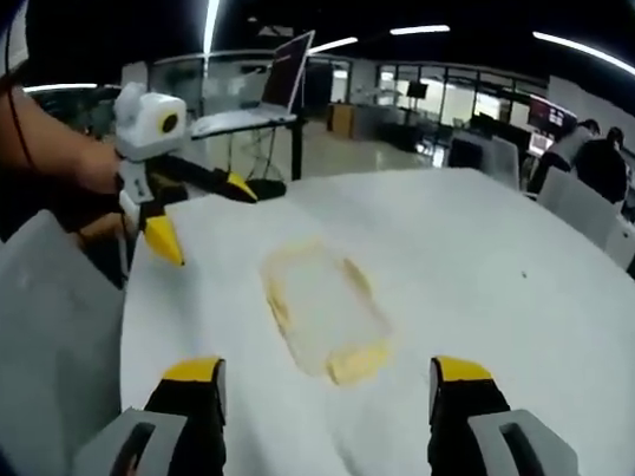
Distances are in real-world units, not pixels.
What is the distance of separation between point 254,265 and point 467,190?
2.224 ft

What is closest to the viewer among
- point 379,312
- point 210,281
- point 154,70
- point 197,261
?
point 379,312

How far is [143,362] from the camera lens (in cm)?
19.0

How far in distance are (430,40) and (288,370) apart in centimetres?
606.1

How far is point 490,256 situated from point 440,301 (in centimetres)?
18.6

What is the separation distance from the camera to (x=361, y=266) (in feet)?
1.129

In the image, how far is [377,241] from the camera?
0.400m

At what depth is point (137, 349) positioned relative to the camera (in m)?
0.201

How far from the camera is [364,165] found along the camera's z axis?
10.489 ft

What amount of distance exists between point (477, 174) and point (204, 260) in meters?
1.042

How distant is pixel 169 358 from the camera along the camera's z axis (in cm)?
20.1

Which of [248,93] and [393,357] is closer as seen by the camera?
[393,357]

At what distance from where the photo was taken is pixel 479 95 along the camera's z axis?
3587mm

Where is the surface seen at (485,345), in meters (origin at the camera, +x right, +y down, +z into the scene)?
(0.196, 0.126, 0.225)

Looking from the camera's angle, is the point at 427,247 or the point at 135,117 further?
the point at 427,247

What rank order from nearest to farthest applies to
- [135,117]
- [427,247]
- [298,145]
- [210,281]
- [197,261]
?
[135,117]
[210,281]
[197,261]
[427,247]
[298,145]

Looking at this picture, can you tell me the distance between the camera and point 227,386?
188 millimetres

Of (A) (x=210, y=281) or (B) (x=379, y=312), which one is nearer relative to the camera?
(B) (x=379, y=312)

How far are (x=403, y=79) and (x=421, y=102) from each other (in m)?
0.711

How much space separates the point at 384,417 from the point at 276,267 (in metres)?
0.230

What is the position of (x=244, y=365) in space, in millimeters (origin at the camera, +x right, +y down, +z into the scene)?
(-70, 121, 209)

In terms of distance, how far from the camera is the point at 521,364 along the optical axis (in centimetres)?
19.3

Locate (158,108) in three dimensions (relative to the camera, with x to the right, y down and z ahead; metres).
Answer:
(-0.162, -0.132, 0.191)
